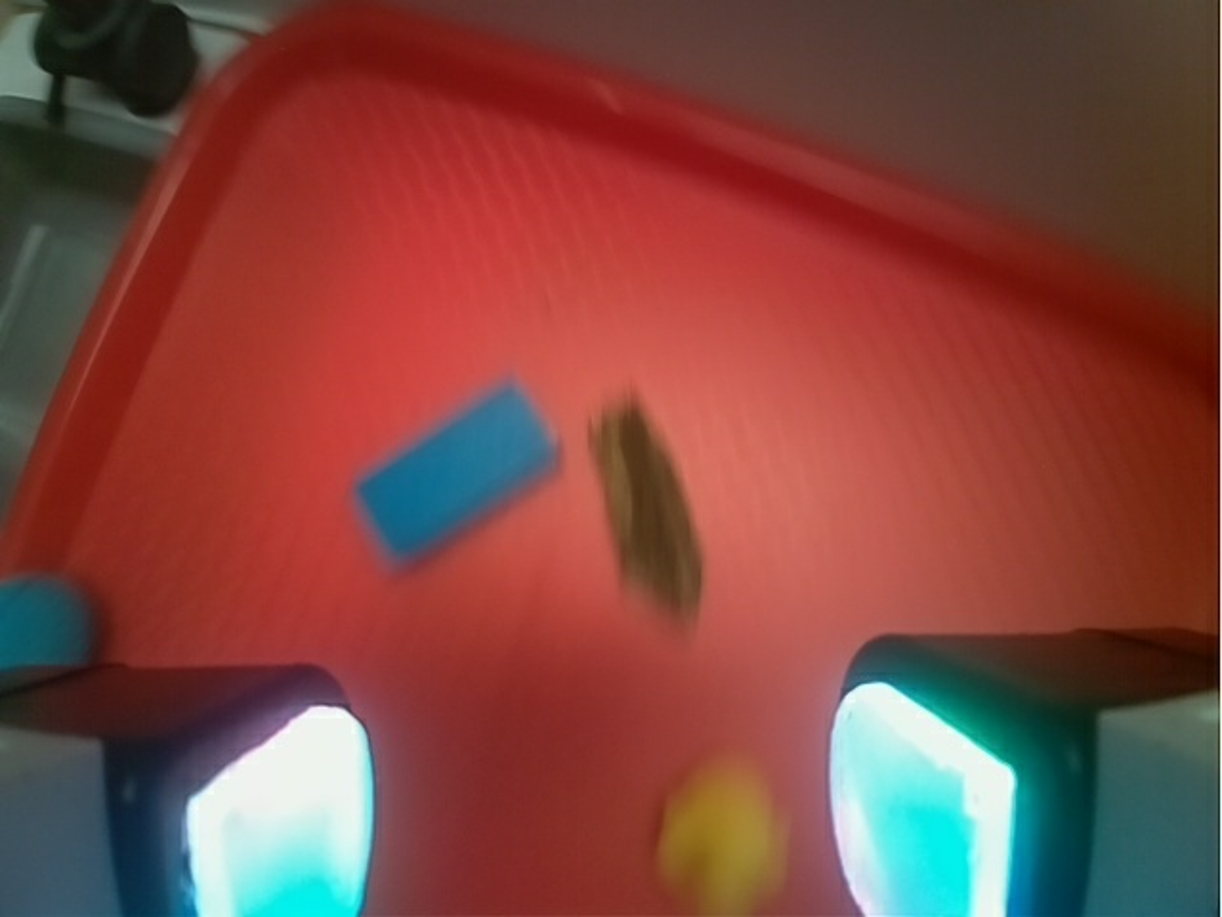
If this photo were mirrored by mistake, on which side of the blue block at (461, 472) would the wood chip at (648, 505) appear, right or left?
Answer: left
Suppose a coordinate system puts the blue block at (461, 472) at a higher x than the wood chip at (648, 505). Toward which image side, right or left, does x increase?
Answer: left
